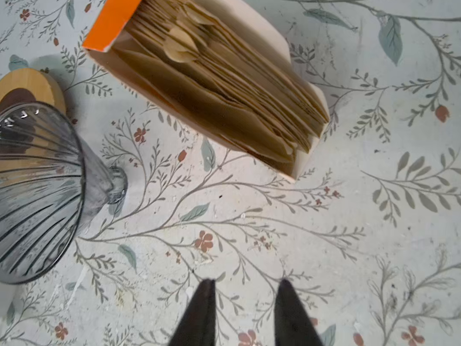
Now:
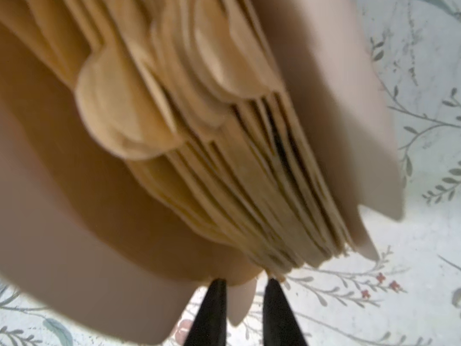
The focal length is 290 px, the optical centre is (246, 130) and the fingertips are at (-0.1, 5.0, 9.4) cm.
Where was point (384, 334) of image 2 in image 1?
[333, 228]
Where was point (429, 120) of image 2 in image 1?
[345, 89]
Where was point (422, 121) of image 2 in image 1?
[341, 90]
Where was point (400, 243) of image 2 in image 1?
[336, 165]
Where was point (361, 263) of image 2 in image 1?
[314, 182]
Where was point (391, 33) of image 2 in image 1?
[318, 43]
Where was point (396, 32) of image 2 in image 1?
[321, 42]
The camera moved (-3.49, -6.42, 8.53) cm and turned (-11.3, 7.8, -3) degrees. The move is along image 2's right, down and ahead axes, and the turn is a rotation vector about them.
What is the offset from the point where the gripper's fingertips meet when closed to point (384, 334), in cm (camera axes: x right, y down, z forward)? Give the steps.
Match in image 1: (333, 228)
Lens distortion: small
With the camera's turn undone = (333, 228) rotated by (11.3, -7.8, 3) degrees = (285, 169)
Parallax in y = 169 − 334 = -165 px
Pixels from centre = 169 − 130 = 39 px
Depth = (focal length × move down − pixels from centre × move ahead) ÷ parallax = (290 × (-6.42) − 39 × 8.53) ÷ (-165) = (-1861.8 − 332.67) ÷ (-165) = -2194.47 ÷ (-165) = 13.3 cm
Right of the camera ≈ 6.4 cm
Down from the camera ≈ 8.8 cm
From the fingertips = (right, down, depth) − fingertips = (6.4, 8.8, 13.3) − (-0.1, 5.0, 9.4) = (6.5, 3.8, 3.9) cm
Between the fingers? no
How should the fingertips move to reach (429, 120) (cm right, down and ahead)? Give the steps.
Match in image 1: (345, 89)
Lens distortion: small
With the camera's turn undone = (345, 89) rotated by (11.3, -7.8, 3) degrees = (310, 35)
Parallax in x = 310 − 429 = -119 px
Pixels from centre = 310 − 246 = 64 px
Depth = (focal length × move right − pixels from centre × move ahead) ÷ parallax = (290 × (-3.49) − 64 × 8.53) ÷ (-119) = (-1012.1 − 545.92) ÷ (-119) = -1558.02 ÷ (-119) = 13.1 cm
Right of the camera = (x − centre x) × depth ÷ focal length = (429 − 246) × 13.1 ÷ 290 = 8.3 cm
Down from the camera = (y − centre y) × depth ÷ focal length = (120 − 130) × 13.1 ÷ 290 = -0.5 cm
From the fingertips = (right, down, depth) − fingertips = (8.3, -0.5, 13.1) − (-0.1, 5.0, 9.4) = (8.4, -5.5, 3.7) cm
Between the fingers? no
